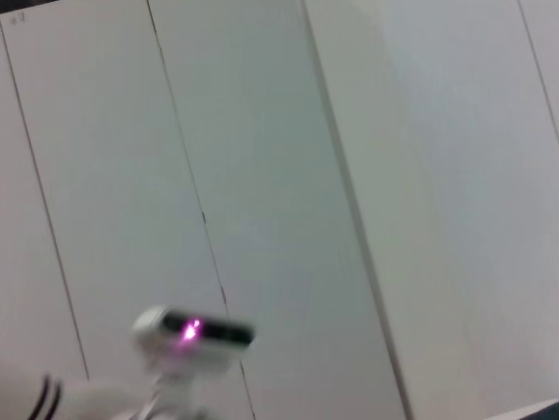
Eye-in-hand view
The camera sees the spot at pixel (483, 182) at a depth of 0.80 metres.
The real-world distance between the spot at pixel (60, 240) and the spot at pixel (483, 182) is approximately 1.11 metres.
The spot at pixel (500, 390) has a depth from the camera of 0.92 metres.
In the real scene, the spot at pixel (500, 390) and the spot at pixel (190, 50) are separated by 1.04 metres, point to point.
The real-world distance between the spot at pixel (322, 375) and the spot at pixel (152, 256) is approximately 0.53 metres.
